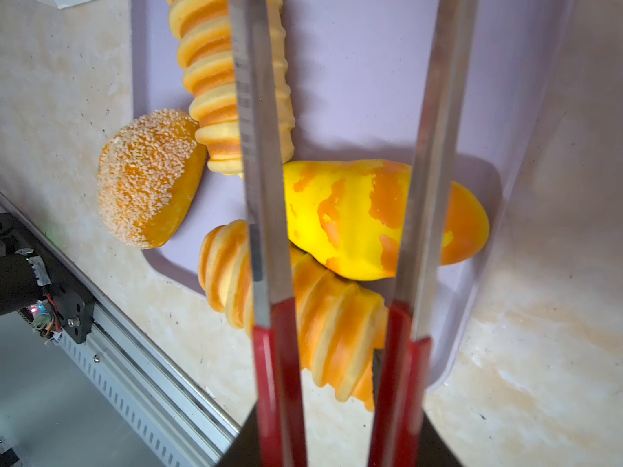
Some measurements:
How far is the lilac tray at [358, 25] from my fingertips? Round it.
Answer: I'd put it at 6 in.
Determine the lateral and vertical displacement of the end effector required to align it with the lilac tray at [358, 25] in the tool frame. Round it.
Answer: It's 1 in to the right and 4 in up.
